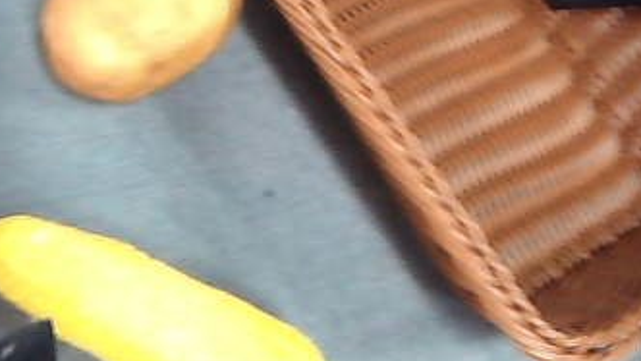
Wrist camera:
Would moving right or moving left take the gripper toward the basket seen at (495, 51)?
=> Right.
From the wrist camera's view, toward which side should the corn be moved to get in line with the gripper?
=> Right.
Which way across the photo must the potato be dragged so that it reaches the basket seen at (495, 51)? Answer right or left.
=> Right.
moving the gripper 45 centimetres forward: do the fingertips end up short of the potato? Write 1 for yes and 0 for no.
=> 0
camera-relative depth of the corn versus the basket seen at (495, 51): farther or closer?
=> Closer.
